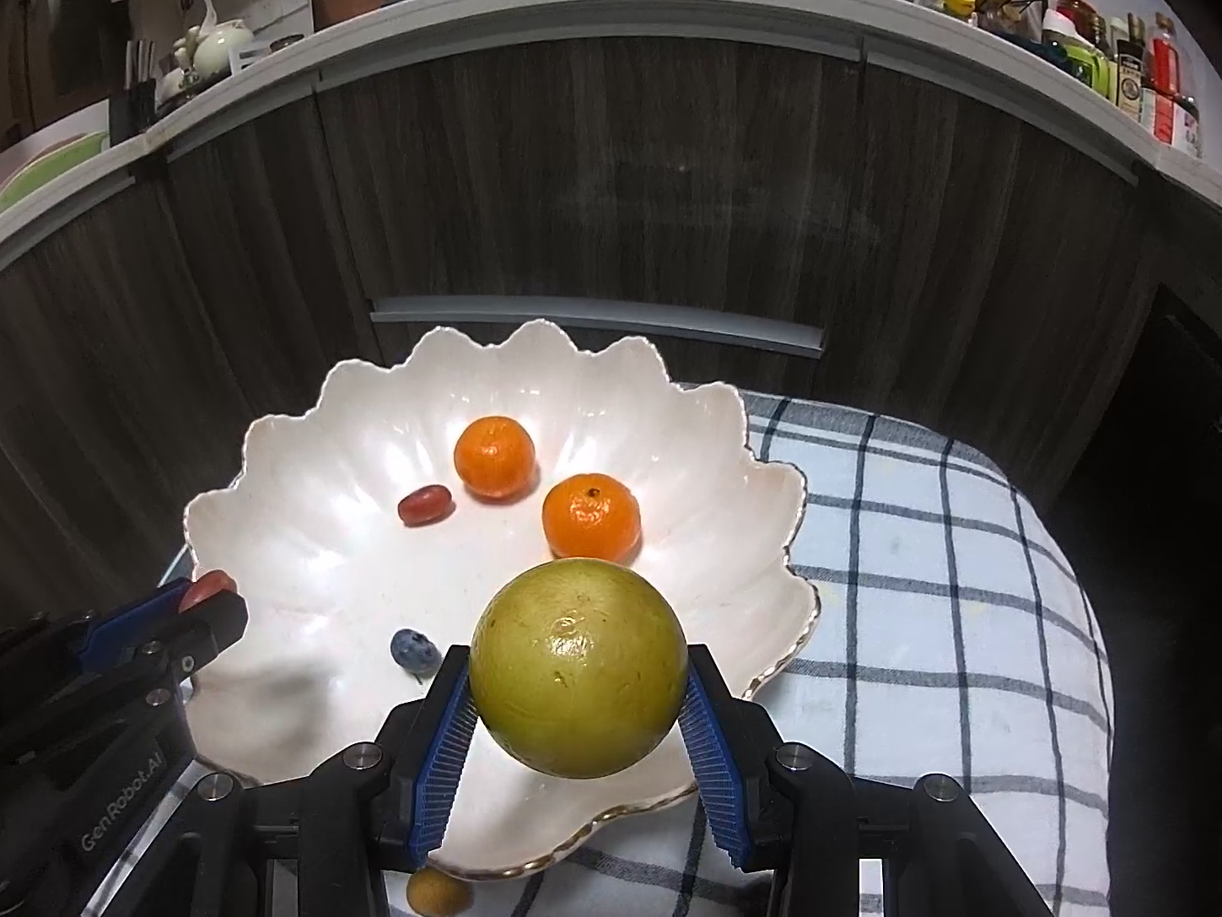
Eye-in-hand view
Set the gripper width for the green fruit: how wide is it? No need to be exact.
Answer:
44 mm
distance the checked cloth near column 956, row 650 and the green fruit near column 577, row 666
No need to be exact.
Answer:
227 mm
